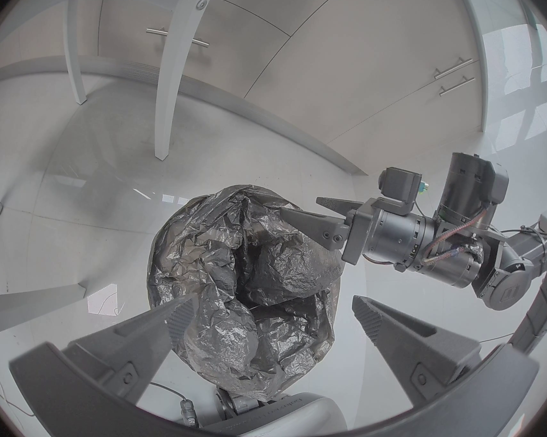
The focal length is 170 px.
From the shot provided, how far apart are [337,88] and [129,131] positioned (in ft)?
1.949

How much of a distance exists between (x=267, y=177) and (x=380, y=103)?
0.460 meters

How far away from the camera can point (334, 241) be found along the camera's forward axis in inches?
5.61

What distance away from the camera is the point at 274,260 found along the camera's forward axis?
0.650 feet

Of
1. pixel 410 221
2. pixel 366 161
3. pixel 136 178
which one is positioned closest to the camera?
pixel 410 221

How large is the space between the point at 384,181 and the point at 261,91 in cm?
45.0

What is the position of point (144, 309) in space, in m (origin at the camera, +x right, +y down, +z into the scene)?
(-0.275, 0.196, 0.271)

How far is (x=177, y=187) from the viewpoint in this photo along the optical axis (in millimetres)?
380

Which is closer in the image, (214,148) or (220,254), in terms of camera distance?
(220,254)

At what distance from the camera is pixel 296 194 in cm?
63.0

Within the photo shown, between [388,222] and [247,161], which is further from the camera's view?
[247,161]

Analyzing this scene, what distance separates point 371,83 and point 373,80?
1.0 centimetres

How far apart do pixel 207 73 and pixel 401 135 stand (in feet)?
2.412

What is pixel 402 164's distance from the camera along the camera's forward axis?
70.8cm

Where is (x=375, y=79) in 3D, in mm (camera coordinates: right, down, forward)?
(290, -393, 335)

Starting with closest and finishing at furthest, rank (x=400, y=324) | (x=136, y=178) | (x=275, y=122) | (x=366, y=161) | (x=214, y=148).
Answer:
1. (x=400, y=324)
2. (x=136, y=178)
3. (x=214, y=148)
4. (x=275, y=122)
5. (x=366, y=161)

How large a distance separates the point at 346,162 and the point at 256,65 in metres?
0.706

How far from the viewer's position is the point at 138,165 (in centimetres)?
32.8

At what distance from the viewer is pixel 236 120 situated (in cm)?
54.0

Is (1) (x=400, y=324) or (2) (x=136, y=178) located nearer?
(1) (x=400, y=324)

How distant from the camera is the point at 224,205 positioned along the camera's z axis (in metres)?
0.154

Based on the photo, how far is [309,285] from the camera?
0.639ft

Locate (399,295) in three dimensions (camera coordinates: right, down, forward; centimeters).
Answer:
(61.0, 37.2, 64.2)
